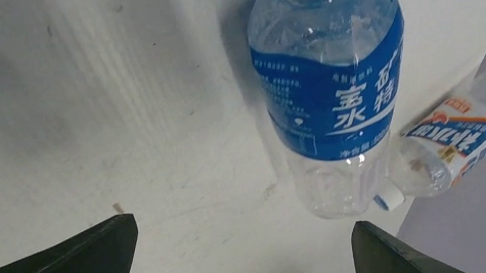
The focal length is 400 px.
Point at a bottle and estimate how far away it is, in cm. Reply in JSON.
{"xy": [324, 26], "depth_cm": 14.9}
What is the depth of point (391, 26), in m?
0.15
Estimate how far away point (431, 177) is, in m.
0.38
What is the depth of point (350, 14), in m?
0.15
